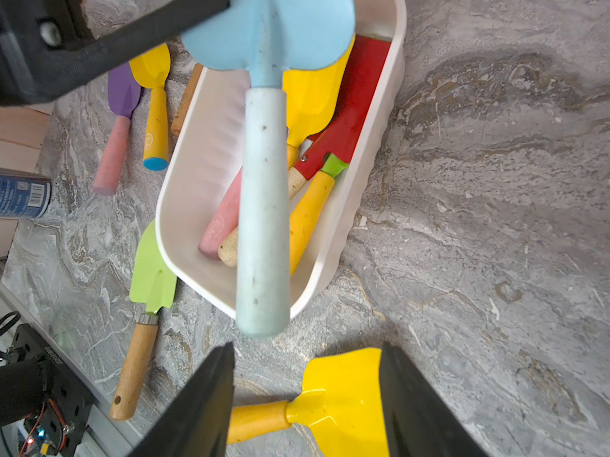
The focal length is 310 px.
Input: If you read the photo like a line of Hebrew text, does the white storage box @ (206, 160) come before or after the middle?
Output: after
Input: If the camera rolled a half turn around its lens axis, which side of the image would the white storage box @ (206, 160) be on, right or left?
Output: right
